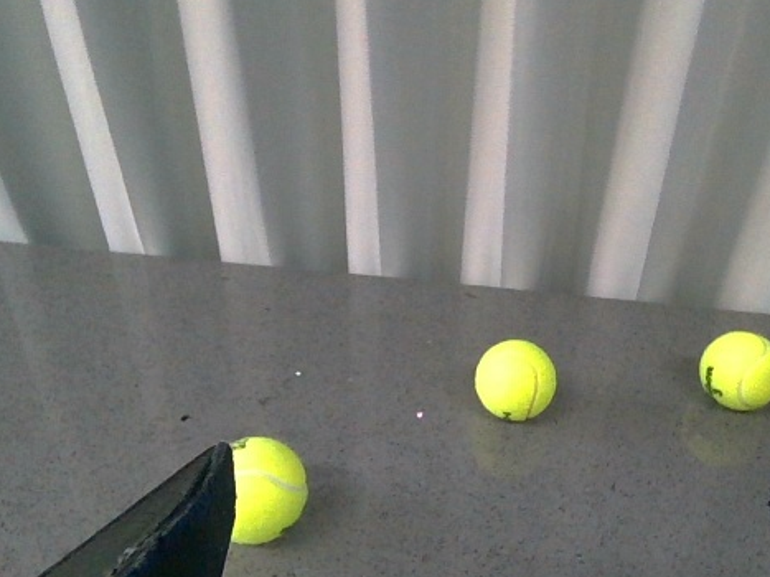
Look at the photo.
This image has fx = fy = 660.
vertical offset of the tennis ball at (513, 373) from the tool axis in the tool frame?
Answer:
Down: 220mm.
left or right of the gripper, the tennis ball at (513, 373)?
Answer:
Right.
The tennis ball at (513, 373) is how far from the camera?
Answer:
525mm.
